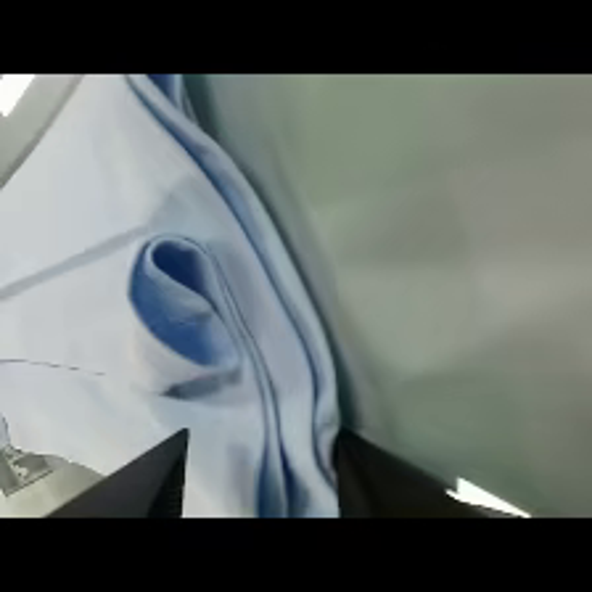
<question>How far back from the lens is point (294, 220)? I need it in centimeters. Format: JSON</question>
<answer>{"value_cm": 16.6}</answer>
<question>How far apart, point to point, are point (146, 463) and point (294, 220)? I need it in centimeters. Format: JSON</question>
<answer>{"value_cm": 7.7}</answer>
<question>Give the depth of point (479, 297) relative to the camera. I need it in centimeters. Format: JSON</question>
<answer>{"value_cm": 13.0}</answer>
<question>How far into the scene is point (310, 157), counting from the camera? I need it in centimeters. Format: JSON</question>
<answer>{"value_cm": 15.1}</answer>
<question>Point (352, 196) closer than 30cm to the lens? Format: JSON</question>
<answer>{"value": true}</answer>
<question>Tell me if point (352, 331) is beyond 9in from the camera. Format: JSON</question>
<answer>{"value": false}</answer>
